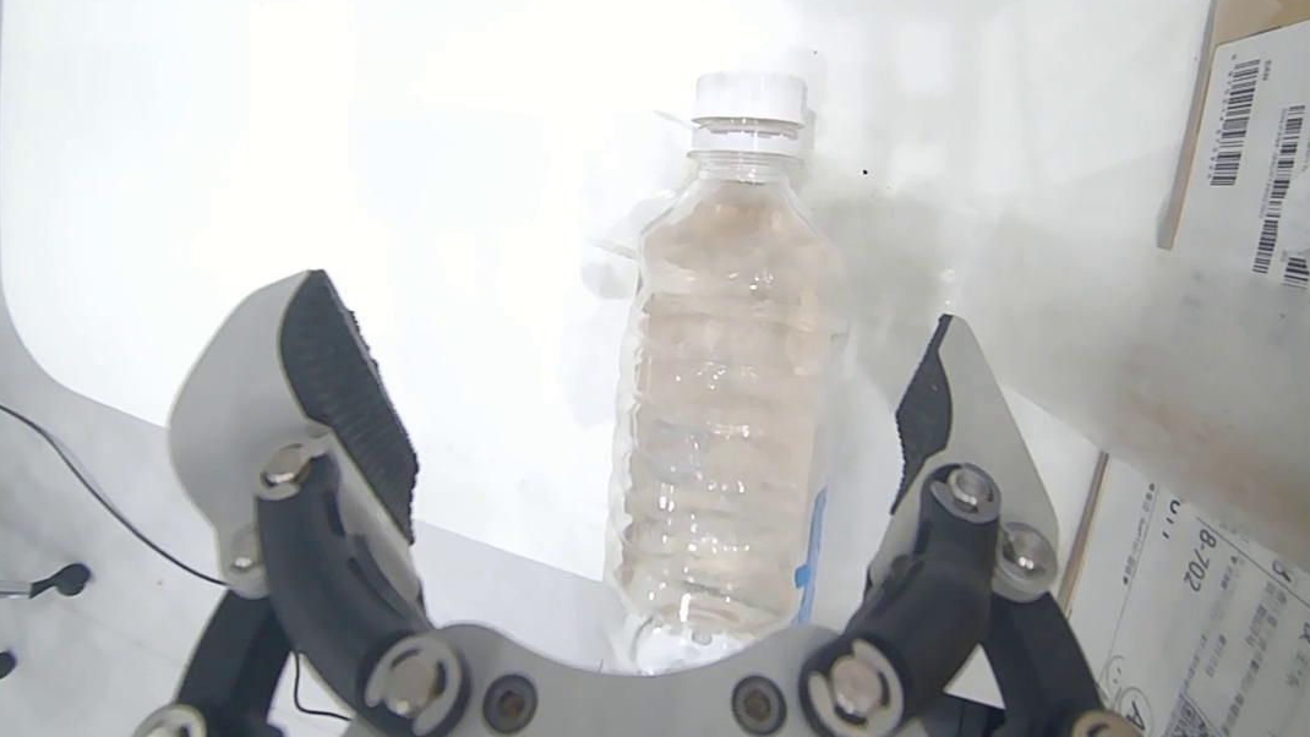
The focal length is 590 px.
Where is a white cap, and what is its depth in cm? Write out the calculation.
Pixel: (724, 96)
Opposite edges: (695, 95), (804, 100)
Size in the image = √((804 − 695)² + (100 − 95)²) = 109 px
Actual size ≈ 2.8 cm
Depth = focal length × actual size ÷ size in the image = 590 × 2.8 ÷ 109 = 15.2 cm
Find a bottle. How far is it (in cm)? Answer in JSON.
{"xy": [740, 306], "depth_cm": 15.0}
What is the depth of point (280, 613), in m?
0.069
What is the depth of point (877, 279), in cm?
19.0
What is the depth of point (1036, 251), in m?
0.180
